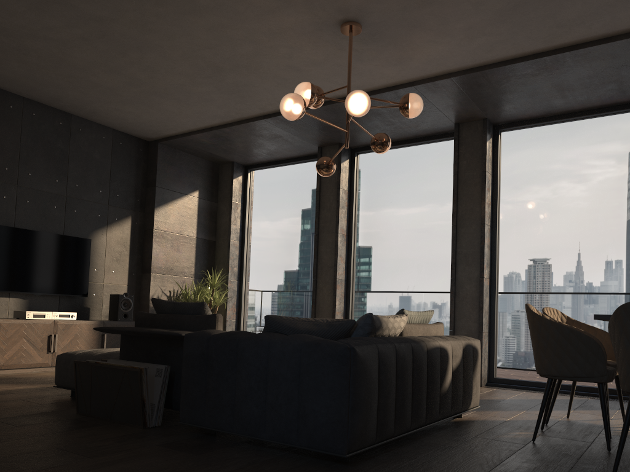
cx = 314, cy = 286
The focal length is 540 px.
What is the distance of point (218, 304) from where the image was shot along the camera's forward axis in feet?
25.0

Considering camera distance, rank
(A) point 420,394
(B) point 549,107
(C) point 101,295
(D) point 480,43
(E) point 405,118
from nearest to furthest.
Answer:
(A) point 420,394, (D) point 480,43, (B) point 549,107, (E) point 405,118, (C) point 101,295

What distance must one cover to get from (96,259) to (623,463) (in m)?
6.12

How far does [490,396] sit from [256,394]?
10.6 ft

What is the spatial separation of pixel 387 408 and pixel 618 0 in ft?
11.3

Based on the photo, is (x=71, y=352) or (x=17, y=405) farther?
(x=71, y=352)

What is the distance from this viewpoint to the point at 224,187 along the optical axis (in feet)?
27.5

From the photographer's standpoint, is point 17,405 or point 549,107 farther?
point 549,107

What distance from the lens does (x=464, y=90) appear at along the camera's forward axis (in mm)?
5415

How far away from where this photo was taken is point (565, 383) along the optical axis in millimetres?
5746

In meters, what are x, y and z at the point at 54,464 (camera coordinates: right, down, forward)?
(-1.15, 0.79, 2.39)

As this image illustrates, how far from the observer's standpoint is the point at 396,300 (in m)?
6.90

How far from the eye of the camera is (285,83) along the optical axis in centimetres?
554

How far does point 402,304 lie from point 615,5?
12.6 feet

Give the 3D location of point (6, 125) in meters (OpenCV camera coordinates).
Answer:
(-3.40, -1.77, 5.98)

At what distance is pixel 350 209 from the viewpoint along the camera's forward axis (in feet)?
24.0

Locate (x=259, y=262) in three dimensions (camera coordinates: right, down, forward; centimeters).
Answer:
(-83, -36, 822)

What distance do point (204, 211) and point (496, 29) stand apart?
503 centimetres

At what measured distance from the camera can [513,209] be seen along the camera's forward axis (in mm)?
6169

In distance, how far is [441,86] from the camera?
211 inches

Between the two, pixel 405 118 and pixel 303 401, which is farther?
pixel 405 118

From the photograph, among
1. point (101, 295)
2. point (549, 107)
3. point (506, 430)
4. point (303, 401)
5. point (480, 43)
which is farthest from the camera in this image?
point (101, 295)

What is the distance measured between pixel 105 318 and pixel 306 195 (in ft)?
10.5
